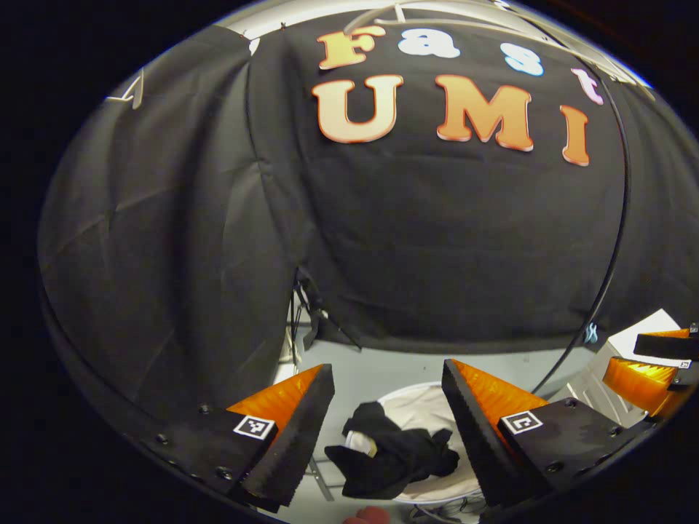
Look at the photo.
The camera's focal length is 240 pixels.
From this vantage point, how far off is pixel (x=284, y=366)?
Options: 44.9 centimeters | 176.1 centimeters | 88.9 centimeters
88.9 centimeters
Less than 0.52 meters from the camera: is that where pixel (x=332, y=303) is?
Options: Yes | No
No
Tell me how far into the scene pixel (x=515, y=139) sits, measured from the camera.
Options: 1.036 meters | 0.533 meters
0.533 meters
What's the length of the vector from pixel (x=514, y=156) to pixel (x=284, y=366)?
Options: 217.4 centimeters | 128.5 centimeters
128.5 centimeters
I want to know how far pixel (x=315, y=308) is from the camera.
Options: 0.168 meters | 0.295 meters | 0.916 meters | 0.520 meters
0.916 meters
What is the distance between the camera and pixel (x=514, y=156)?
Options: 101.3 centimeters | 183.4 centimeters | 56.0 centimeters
56.0 centimeters
